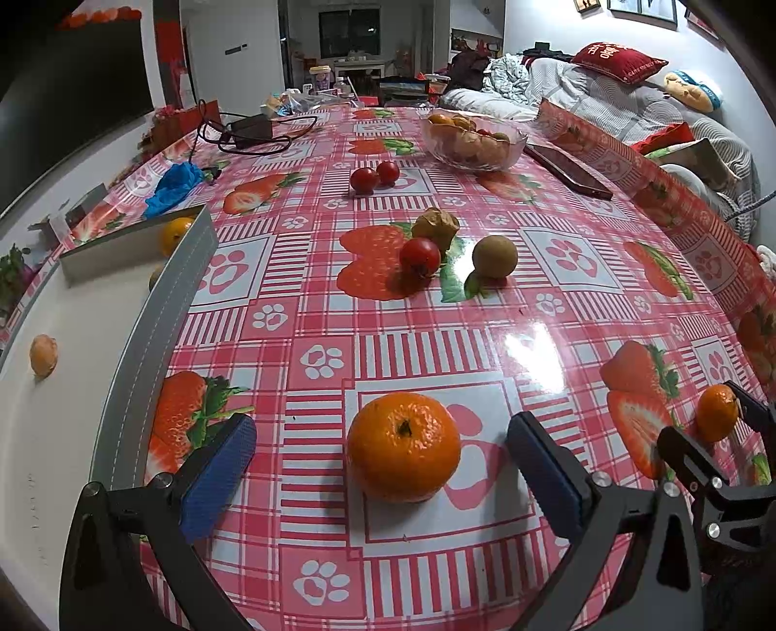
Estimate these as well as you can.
<question>If the red cherry tomato located at (418, 255) and the small orange fruit located at (402, 437) were towed in a line straight toward the camera, would the small orange fruit located at (402, 437) be in front?</question>
<answer>yes</answer>
<question>After rotating the image 180 degrees, would the small orange fruit located at (402, 437) be shown lower than the red cherry tomato located at (418, 255)?</question>
<answer>no</answer>
<question>Which statement about distance from the camera is false: the small orange fruit located at (402, 437) is nearer or the red cherry tomato located at (418, 255) is nearer?</question>
<answer>the red cherry tomato is nearer</answer>
